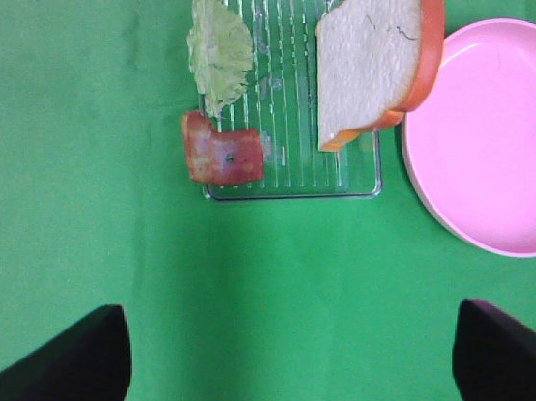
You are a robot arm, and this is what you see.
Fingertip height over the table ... 262 mm.
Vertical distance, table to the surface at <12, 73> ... 0 mm.
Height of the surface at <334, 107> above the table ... 35 mm.
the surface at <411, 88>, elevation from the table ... 125 mm.
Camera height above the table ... 381 mm.
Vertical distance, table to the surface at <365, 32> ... 78 mm.
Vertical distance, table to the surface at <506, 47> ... 16 mm.
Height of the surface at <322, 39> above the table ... 16 mm.
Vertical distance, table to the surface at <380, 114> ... 94 mm.
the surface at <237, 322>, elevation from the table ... 0 mm.
